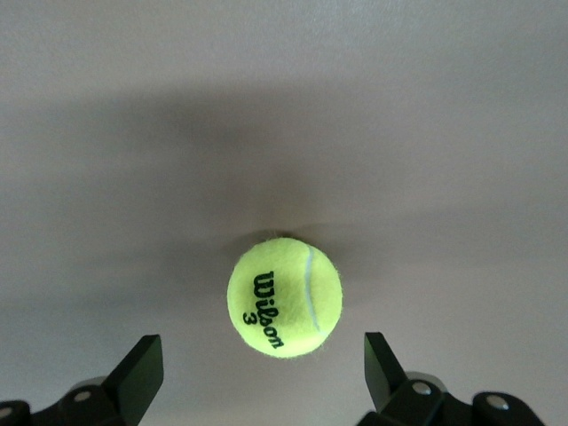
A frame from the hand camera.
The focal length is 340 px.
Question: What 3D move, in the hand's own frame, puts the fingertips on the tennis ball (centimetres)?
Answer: Head 1.1 centimeters to the right, 1.9 centimeters up and 1.0 centimeters forward.

